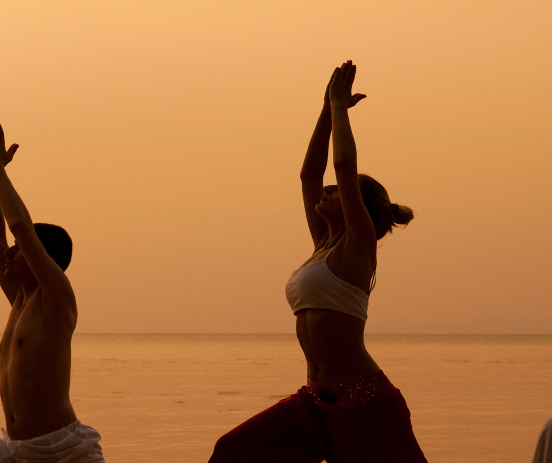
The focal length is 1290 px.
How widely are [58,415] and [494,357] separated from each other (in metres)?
57.5

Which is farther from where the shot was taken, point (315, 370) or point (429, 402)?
point (429, 402)

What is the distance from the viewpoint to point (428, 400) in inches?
1028

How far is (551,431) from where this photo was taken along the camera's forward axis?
5.63 meters

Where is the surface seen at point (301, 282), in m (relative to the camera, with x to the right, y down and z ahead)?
(0.13, 0.27, 6.78)

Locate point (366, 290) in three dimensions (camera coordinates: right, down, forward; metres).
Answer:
(0.47, 0.31, 6.79)

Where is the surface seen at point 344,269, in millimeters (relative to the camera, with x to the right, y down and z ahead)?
(354, 199, 6751)

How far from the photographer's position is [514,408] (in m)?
23.4

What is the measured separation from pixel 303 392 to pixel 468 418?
1441 cm

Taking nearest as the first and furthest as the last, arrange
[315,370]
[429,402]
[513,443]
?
[315,370] → [513,443] → [429,402]

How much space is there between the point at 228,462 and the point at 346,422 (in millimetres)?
679

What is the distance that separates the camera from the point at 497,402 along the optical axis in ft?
82.7

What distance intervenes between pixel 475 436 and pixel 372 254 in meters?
11.0

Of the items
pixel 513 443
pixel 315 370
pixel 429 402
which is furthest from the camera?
pixel 429 402

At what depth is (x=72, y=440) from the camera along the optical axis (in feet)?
22.0

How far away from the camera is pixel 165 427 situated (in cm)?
1865

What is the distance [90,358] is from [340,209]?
179ft

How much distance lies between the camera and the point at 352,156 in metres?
6.53

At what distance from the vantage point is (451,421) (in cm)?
2011

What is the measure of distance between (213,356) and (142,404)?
42.7 meters

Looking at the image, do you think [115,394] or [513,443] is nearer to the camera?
[513,443]

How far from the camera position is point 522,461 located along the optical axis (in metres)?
14.3
